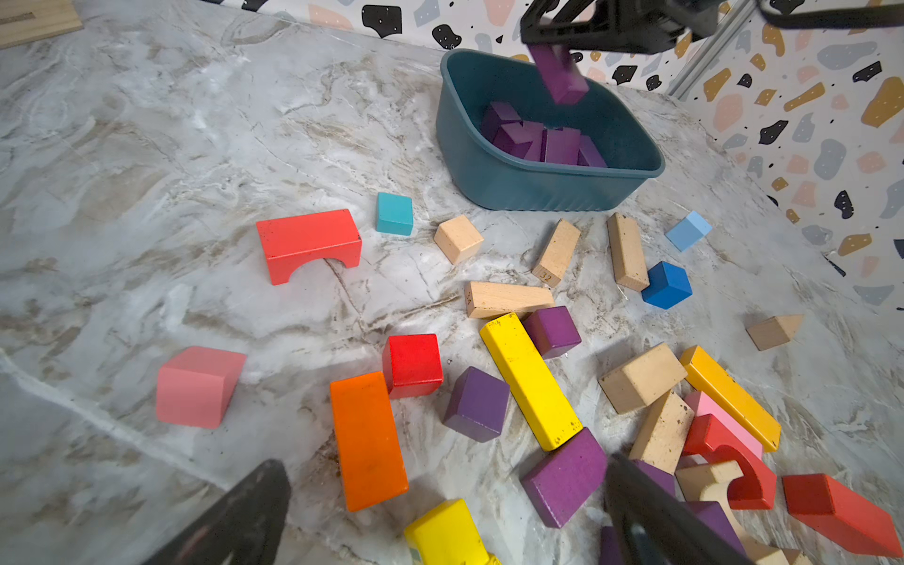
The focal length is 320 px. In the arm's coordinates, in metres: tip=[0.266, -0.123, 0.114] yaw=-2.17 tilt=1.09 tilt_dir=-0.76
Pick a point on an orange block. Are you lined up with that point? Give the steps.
Orange block: pixel (375, 479)
Where the gripper would land, going straight down: (402, 489)
Error right in the image ≈ -0.014 m
Error up in the image ≈ 0.004 m
Image right, in the arm's axes = (cos(yaw), sin(yaw)) = (cos(-2.17), sin(-2.17)) = (-0.564, -0.826)
Image up, in the arm's axes = (-sin(yaw), cos(yaw)) = (0.826, -0.564)
Move = error right × image right + error up × image up = -0.014 × (-0.564, -0.826) + 0.004 × (0.826, -0.564) = (0.011, 0.009) m
Target = tip + move = (0.266, -0.123) + (0.011, 0.009) = (0.277, -0.114) m
Distance to move = √(0.011² + 0.009²) = 0.014 m
Lined up (within 0.02 m)? 0.014 < 0.02, so yes
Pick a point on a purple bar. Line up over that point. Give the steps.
Purple bar: pixel (560, 483)
Where the gripper would land, going straight down: (402, 489)
Error right in the image ≈ 0.099 m
Error up in the image ≈ 0.006 m
Image right, in the arm's axes = (cos(yaw), sin(yaw)) = (cos(-2.17), sin(-2.17)) = (-0.564, -0.826)
Image up, in the arm's axes = (-sin(yaw), cos(yaw)) = (0.826, -0.564)
Move = error right × image right + error up × image up = 0.099 × (-0.564, -0.826) + 0.006 × (0.826, -0.564) = (-0.051, -0.085) m
Target = tip + move = (0.266, -0.123) + (-0.051, -0.085) = (0.215, -0.208) m
Distance to move = √((-0.051)² + (-0.085)²) = 0.099 m
Lined up before moving (within 0.02 m)? 0.099 ≥ 0.02, so no
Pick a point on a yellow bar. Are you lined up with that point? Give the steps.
Yellow bar: pixel (553, 422)
Where the gripper would land, going straight down: (402, 489)
Error right in the image ≈ 0.100 m
Error up in the image ≈ 0.039 m
Image right, in the arm's axes = (cos(yaw), sin(yaw)) = (cos(-2.17), sin(-2.17)) = (-0.564, -0.826)
Image up, in the arm's axes = (-sin(yaw), cos(yaw)) = (0.826, -0.564)
Move = error right × image right + error up × image up = 0.100 × (-0.564, -0.826) + 0.039 × (0.826, -0.564) = (-0.024, -0.105) m
Target = tip + move = (0.266, -0.123) + (-0.024, -0.105) = (0.242, -0.228) m
Distance to move = √((-0.024)² + (-0.105)²) = 0.108 m
Lined up (within 0.02 m)? 0.108 ≥ 0.02, so no
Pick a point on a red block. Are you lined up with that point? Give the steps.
Red block: pixel (299, 240)
Where the gripper would land, going straight down: (402, 489)
Error right in the image ≈ -0.076 m
Error up in the image ≈ 0.121 m
Image right, in the arm's axes = (cos(yaw), sin(yaw)) = (cos(-2.17), sin(-2.17)) = (-0.564, -0.826)
Image up, in the arm's axes = (-sin(yaw), cos(yaw)) = (0.826, -0.564)
Move = error right × image right + error up × image up = -0.076 × (-0.564, -0.826) + 0.121 × (0.826, -0.564) = (0.143, -0.005) m
Target = tip + move = (0.266, -0.123) + (0.143, -0.005) = (0.409, -0.128) m
Distance to move = √(0.143² + (-0.005)²) = 0.143 m
Lined up (within 0.02 m)? 0.143 ≥ 0.02, so no
